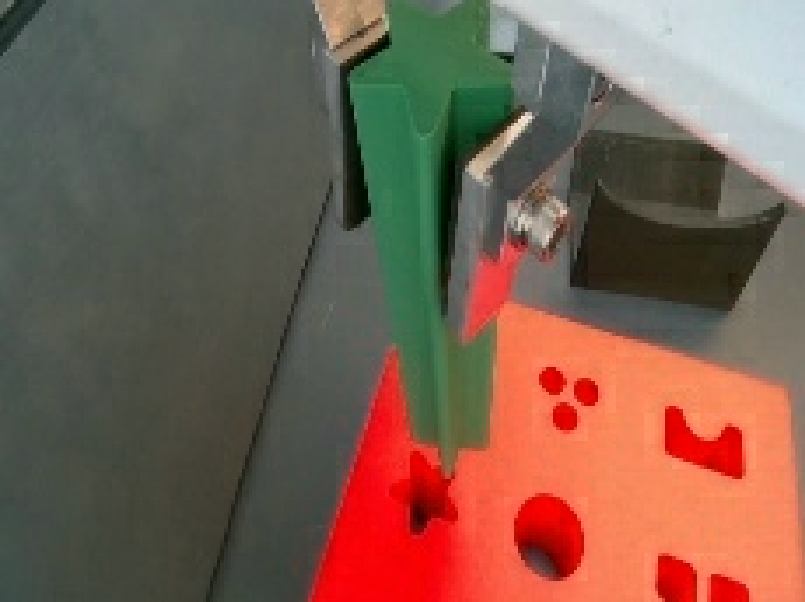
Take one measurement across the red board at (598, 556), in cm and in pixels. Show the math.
True size ≈ 23.9 cm
Edge pixels: (327, 556), (799, 556)
Size in pixels = 799 - 327 = 472 px
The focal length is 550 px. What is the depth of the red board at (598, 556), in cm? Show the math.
Depth = focal length × true size / size in pixels = 550 × 23.9 / 472 = 27.8 cm
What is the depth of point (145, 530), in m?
0.299
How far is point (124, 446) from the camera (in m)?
0.301
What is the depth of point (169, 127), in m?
0.368
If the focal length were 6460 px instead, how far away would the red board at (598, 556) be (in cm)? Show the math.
Depth = focal length × true size / size in pixels = 6460 × 23.9 / 472 = 327.1 cm
